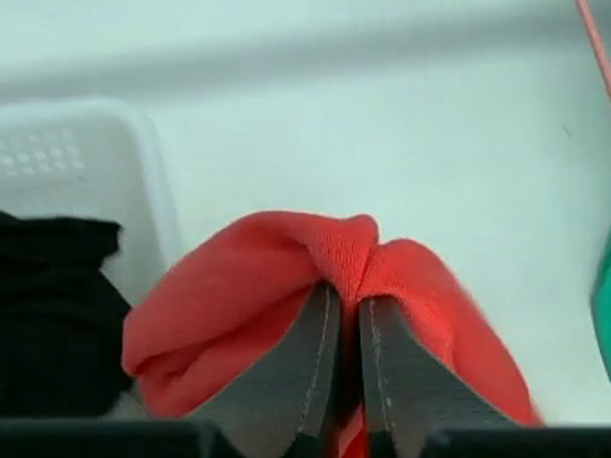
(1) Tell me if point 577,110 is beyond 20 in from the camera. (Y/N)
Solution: Y.
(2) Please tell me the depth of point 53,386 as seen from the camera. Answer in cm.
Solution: About 37.1 cm.
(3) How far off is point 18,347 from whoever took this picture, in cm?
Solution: About 37.8 cm.
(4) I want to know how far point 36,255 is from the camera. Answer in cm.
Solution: About 43.5 cm.
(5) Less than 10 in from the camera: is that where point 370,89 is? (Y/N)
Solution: N.
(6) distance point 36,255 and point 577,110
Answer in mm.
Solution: About 465 mm.
